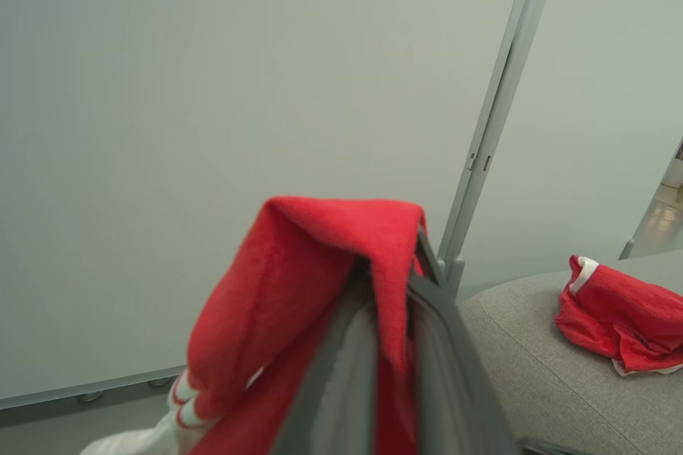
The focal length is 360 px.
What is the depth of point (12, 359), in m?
0.463
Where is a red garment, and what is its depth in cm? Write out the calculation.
Pixel: (627, 319)
Opposite edges: (625, 369), (657, 286)
Apparent size = √((657 - 625)² + (369 - 286)²) = 89 px
Physical size ≈ 10.5 cm
Distance = focal length · physical size / apparent size = 360 · 10.5 / 89 = 42.5 cm
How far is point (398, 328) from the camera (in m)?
0.070
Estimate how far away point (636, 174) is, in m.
1.185
